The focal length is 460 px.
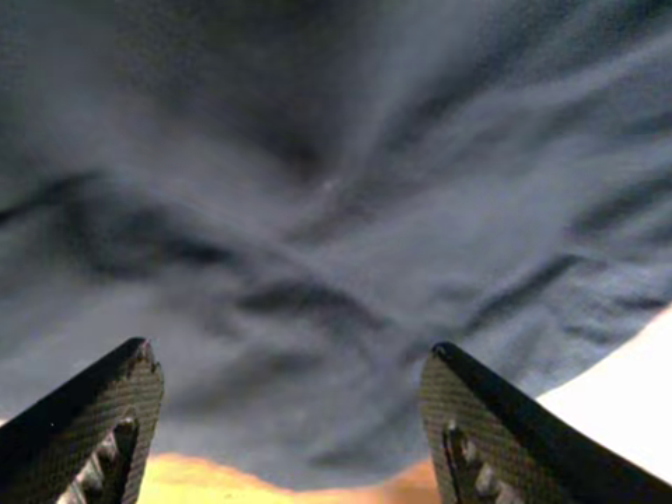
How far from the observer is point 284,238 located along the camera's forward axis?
126 mm

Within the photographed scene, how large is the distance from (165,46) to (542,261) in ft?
0.378

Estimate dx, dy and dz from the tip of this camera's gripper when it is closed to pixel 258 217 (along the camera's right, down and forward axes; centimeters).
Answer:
(-1.1, -4.4, 2.6)

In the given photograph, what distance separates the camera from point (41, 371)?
0.524 feet

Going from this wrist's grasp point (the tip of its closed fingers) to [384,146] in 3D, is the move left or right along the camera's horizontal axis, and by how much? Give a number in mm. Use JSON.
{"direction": "right", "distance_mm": 21}

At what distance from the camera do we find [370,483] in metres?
0.230

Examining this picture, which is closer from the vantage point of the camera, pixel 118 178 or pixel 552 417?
pixel 552 417

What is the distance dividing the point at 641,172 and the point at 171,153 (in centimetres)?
11.7

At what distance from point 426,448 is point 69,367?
0.507 ft

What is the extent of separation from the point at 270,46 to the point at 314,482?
20.7 centimetres

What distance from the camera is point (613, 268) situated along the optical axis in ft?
0.464

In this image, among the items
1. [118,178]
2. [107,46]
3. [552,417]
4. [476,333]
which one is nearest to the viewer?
[552,417]

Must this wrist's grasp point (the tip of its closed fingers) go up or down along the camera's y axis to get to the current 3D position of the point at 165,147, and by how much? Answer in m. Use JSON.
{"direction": "up", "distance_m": 0.060}

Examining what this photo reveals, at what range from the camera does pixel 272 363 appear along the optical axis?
16.2 centimetres

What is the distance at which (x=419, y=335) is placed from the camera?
6.17 inches

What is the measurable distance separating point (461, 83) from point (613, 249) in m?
0.072

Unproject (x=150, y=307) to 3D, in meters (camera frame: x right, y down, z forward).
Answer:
(-0.060, 0.018, 0.140)

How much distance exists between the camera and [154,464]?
209 mm

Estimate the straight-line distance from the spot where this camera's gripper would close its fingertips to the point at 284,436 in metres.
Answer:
0.112

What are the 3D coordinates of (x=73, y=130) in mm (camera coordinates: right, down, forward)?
(-62, -29, 101)

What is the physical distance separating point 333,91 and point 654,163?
82 mm

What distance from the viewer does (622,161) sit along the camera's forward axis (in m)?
0.118

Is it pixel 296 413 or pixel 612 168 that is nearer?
pixel 612 168

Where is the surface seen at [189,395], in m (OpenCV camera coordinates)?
(-0.058, 0.056, 0.173)

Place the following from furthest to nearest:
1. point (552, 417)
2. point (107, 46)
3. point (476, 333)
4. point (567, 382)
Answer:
1. point (567, 382)
2. point (476, 333)
3. point (107, 46)
4. point (552, 417)

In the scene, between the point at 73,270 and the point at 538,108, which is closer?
the point at 538,108

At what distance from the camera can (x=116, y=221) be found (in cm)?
11.9
